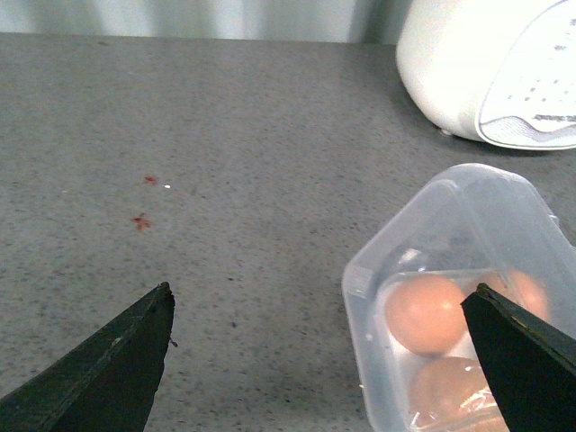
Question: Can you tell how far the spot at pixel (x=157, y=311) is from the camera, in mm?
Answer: Maybe 88 millimeters.

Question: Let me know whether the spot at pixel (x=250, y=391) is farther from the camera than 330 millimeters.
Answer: No

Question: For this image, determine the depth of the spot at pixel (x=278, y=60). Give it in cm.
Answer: 47.5 centimeters or so.

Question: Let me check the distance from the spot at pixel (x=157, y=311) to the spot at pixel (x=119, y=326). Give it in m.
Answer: Roughly 0.010 meters in a straight line.

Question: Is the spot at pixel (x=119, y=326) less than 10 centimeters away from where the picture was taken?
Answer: Yes

